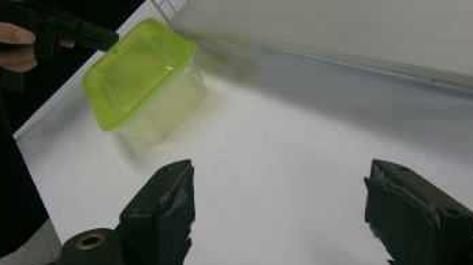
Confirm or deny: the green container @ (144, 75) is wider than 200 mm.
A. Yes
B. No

B

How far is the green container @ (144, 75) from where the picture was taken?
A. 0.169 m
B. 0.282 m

B

